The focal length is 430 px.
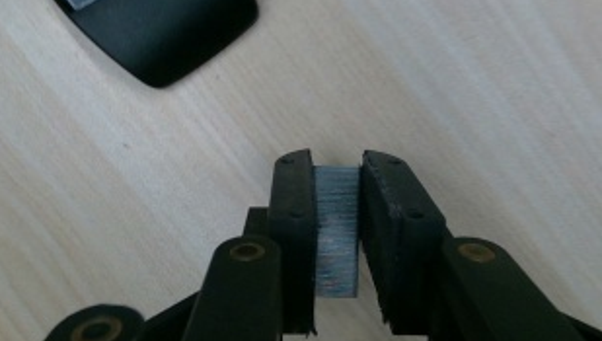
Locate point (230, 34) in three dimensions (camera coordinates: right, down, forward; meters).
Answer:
(-0.020, -0.038, 0.117)

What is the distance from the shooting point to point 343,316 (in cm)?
12.7

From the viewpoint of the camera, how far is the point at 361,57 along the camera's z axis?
0.395 ft

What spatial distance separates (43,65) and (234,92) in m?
0.058

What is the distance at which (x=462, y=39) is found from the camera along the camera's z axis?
0.119 metres

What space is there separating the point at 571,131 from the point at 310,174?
8.3 centimetres

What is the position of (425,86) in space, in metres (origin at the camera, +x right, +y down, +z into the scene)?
(0.036, -0.024, 0.120)

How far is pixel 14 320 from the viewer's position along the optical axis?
132 millimetres

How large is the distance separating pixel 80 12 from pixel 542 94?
12.8 cm

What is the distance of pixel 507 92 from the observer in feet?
0.392

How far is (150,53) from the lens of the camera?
0.372 ft

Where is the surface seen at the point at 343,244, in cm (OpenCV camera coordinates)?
(0.9, 1.6, 9.4)

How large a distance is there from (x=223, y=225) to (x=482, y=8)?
0.097 meters

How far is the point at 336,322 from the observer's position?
127 mm

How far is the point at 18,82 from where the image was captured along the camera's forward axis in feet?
0.412

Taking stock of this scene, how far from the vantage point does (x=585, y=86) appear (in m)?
0.119

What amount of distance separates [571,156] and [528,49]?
33 millimetres

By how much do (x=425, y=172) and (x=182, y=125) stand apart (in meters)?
0.072
